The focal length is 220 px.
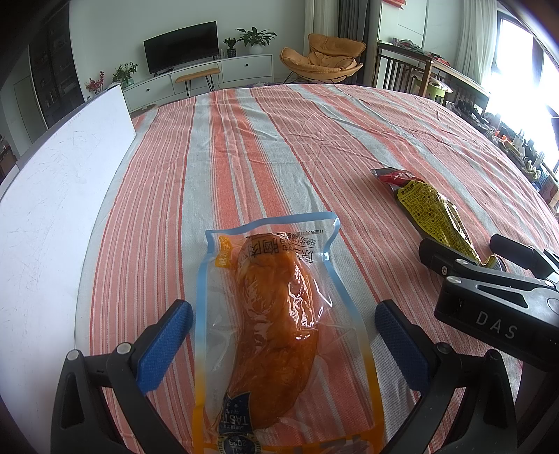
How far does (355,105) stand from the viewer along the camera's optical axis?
0.980 feet

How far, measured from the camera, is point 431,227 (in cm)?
13.5

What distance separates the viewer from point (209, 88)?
1927mm

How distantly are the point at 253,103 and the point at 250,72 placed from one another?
2.388m

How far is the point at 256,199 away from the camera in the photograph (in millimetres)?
159

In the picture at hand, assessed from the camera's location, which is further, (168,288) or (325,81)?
(325,81)

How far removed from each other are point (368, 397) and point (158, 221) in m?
0.183

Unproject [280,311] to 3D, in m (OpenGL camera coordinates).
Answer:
(-0.001, -0.032, -0.090)

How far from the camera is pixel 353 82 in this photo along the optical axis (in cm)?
181.5

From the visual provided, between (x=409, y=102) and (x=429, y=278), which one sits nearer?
(x=429, y=278)

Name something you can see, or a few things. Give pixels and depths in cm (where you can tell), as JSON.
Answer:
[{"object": "orange snack", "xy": [276, 314], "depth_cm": 9.0}, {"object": "striped tabletop", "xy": [265, 139], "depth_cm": 21.5}, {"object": "white board", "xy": [52, 217]}]

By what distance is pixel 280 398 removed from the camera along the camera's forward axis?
0.233ft

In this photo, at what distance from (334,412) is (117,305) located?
0.145 meters

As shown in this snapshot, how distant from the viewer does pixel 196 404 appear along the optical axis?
0.078 meters

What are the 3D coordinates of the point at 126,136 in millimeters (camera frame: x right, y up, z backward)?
(-229, 152, -228)

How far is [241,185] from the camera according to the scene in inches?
6.64

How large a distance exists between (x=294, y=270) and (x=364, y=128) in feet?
0.756

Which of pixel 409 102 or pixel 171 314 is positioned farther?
pixel 409 102
